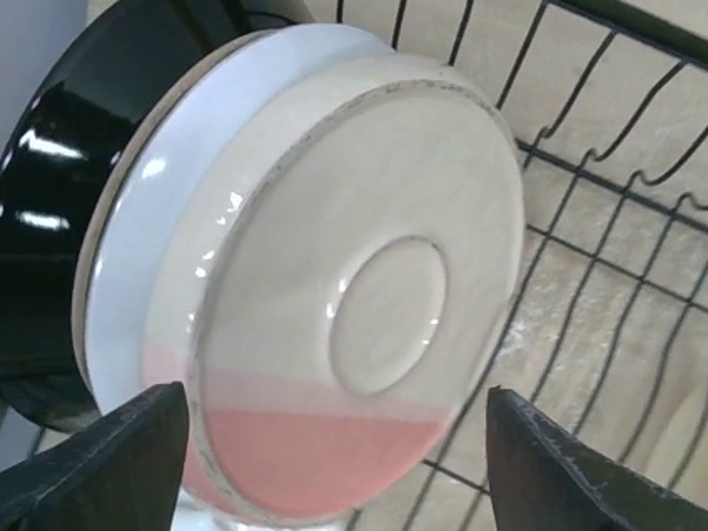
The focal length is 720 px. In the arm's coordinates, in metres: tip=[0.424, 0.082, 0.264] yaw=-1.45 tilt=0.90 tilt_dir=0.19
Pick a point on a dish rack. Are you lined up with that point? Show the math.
Dish rack: at (658, 221)
Going straight down, the gripper lands at: (381, 359)
Gap right in the image ~ 0.143 m
Gap up in the image ~ 0.071 m
Image right, in the arm's axes = (cos(yaw), sin(yaw)) = (cos(-1.45), sin(-1.45)) = (0.121, -0.993)
Image up, in the arm's axes = (-sin(yaw), cos(yaw)) = (0.993, 0.121)
Move = gap right * image right + gap up * image up = 0.143 * (0.121, -0.993) + 0.071 * (0.993, 0.121) = (0.088, -0.133) m
New position = tip + move = (0.424, 0.082) + (0.088, -0.133) = (0.512, -0.051) m
Distance to move = sqrt(0.088**2 + (-0.133)**2) = 0.159 m
Lined up (within 0.02 m)? 0.159 >= 0.02, so no
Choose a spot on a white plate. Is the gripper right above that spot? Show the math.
White plate: at (299, 49)
Going straight down, the gripper lands at: (381, 359)
Gap right in the image ~ -0.026 m
Gap up in the image ~ 0.110 m
Image right, in the arm's axes = (cos(yaw), sin(yaw)) = (cos(-1.45), sin(-1.45)) = (0.121, -0.993)
Image up, in the arm's axes = (-sin(yaw), cos(yaw)) = (0.993, 0.121)
Move = gap right * image right + gap up * image up = -0.026 * (0.121, -0.993) + 0.110 * (0.993, 0.121) = (0.106, 0.039) m
New position = tip + move = (0.424, 0.082) + (0.106, 0.039) = (0.530, 0.121) m
Distance to move = sqrt(0.106**2 + 0.039**2) = 0.113 m
Lined up (within 0.02 m)? 0.113 >= 0.02, so no
